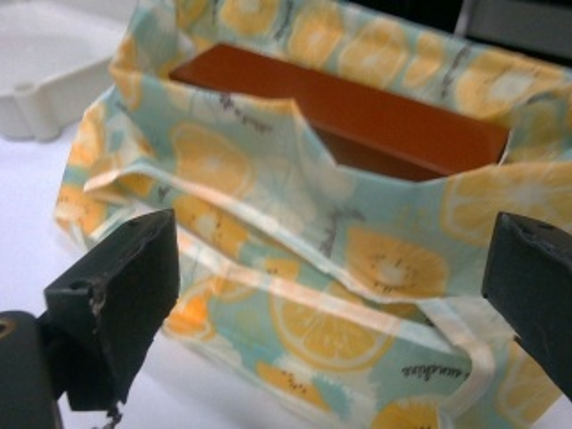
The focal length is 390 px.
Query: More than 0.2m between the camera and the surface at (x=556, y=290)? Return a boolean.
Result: false
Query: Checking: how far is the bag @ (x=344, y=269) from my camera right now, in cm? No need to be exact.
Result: 17cm, roughly.
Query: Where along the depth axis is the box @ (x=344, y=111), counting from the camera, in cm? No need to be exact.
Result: Roughly 20cm from the viewpoint.
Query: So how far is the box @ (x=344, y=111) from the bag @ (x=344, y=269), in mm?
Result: About 82mm apart.
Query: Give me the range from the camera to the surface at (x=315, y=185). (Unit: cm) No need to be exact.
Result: I'd estimate 15cm.
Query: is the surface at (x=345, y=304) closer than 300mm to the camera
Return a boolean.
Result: true
